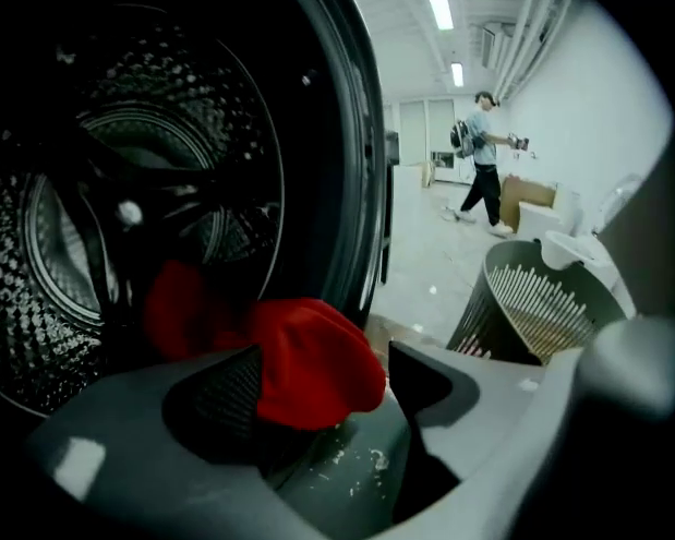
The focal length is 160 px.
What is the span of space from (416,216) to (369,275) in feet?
7.277

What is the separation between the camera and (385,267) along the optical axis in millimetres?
1015

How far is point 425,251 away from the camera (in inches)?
53.21

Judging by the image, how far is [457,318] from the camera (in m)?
0.783

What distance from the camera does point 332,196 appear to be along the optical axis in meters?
0.145

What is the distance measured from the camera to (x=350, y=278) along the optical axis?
184 millimetres

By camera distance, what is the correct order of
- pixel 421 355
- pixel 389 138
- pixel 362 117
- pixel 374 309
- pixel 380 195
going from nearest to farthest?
pixel 421 355 → pixel 362 117 → pixel 380 195 → pixel 389 138 → pixel 374 309

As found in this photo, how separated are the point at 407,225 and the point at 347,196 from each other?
1.939 metres

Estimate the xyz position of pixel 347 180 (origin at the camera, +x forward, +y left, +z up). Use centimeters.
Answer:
(13.8, -0.9, 8.2)

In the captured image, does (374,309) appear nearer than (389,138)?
No

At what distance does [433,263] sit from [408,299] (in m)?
0.476

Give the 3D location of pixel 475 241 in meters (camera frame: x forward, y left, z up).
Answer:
(1.377, -1.408, 0.282)

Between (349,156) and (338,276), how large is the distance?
0.115 meters

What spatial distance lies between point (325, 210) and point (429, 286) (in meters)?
1.070

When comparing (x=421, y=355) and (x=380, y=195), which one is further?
(x=380, y=195)

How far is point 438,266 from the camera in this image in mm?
1159

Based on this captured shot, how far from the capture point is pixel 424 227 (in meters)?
1.752

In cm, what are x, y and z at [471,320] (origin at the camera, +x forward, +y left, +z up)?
(22.1, -21.9, -8.3)

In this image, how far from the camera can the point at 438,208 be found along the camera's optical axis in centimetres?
221.7

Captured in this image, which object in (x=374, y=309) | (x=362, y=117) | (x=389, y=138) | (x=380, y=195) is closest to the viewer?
(x=362, y=117)

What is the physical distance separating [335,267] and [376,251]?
81 millimetres

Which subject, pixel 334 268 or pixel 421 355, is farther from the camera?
pixel 334 268

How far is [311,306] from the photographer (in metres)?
0.120
